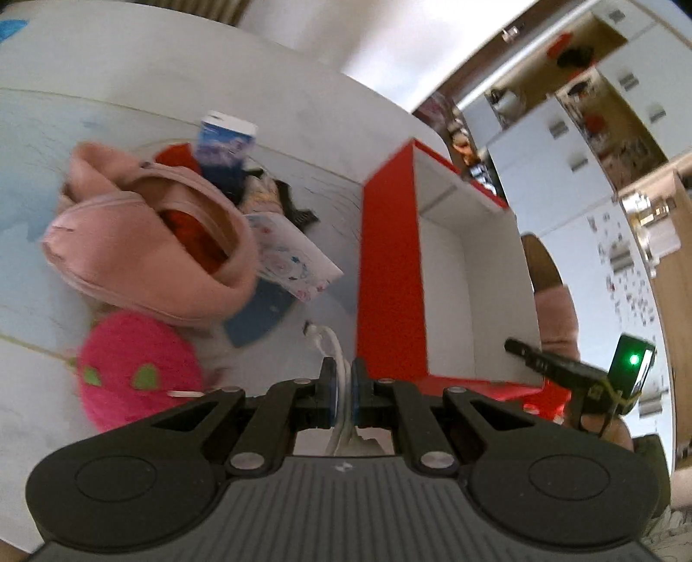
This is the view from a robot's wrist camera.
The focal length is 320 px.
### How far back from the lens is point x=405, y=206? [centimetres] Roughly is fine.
The distance between the lens and point x=405, y=206 is 32 cm.

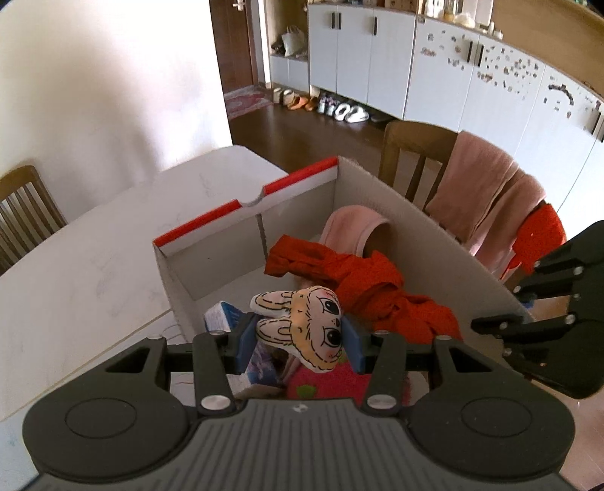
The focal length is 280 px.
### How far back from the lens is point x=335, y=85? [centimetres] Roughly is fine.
The distance between the lens and point x=335, y=85 is 208 cm.

